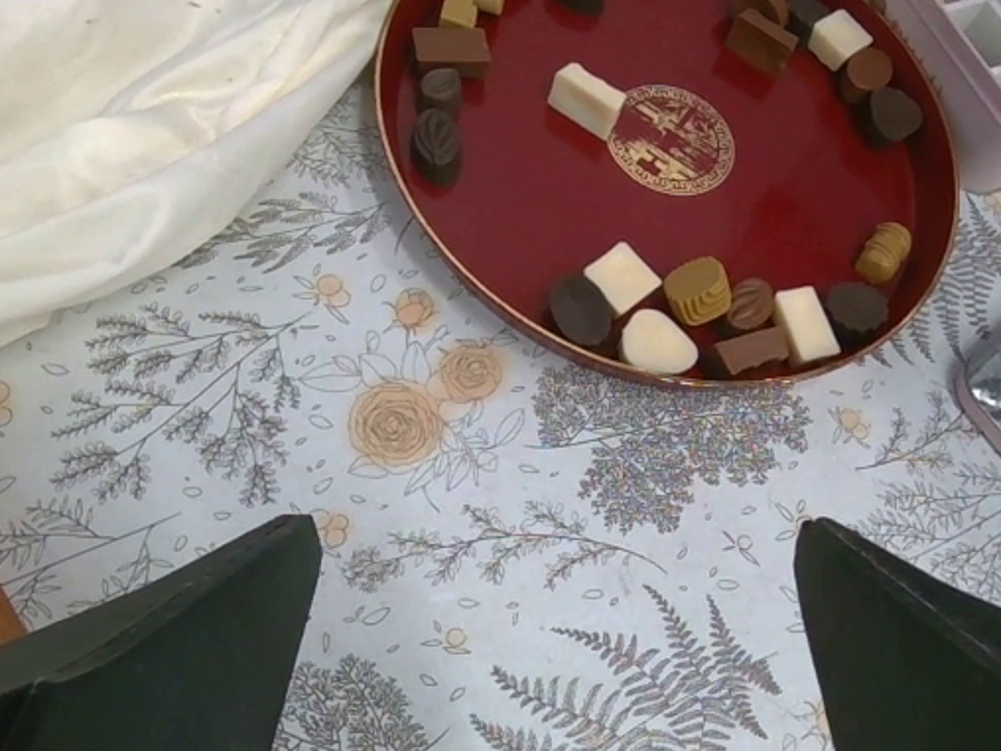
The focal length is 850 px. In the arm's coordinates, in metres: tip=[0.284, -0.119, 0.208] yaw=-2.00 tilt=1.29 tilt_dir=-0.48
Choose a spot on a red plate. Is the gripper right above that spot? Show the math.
Red plate: at (789, 188)
Going straight down, the gripper lands at: (467, 673)
Gap right in the image ≈ 0.154 m
Gap up in the image ≈ 0.249 m
Image right, in the arm's axes = (cos(yaw), sin(yaw)) = (cos(-2.00), sin(-2.00)) = (-0.416, -0.909)
Image up, in the arm's axes = (-sin(yaw), cos(yaw)) = (0.909, -0.416)
Move = gap right · image right + gap up · image up = 0.154 · (-0.416, -0.909) + 0.249 · (0.909, -0.416) = (0.162, -0.244) m
New position = tip + move = (0.284, -0.119) + (0.162, -0.244) = (0.446, -0.363) m
Length of the move = √(0.162² + (-0.244)²) = 0.293 m
Lined up (within 0.02 m)? 0.293 ≥ 0.02, so no
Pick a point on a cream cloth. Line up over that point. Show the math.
Cream cloth: at (22, 107)
Going straight down, the gripper lands at: (467, 673)
Gap right in the image ≈ -0.196 m
Gap up in the image ≈ 0.212 m
Image right, in the arm's axes = (cos(yaw), sin(yaw)) = (cos(-2.00), sin(-2.00)) = (-0.416, -0.909)
Image up, in the arm's axes = (-sin(yaw), cos(yaw)) = (0.909, -0.416)
Move = gap right · image right + gap up · image up = -0.196 · (-0.416, -0.909) + 0.212 · (0.909, -0.416) = (0.274, 0.090) m
New position = tip + move = (0.284, -0.119) + (0.274, 0.090) = (0.558, -0.029) m
Length of the move = √(0.274² + 0.090²) = 0.288 m
Lined up before moving (within 0.02 m)? 0.288 ≥ 0.02, so no
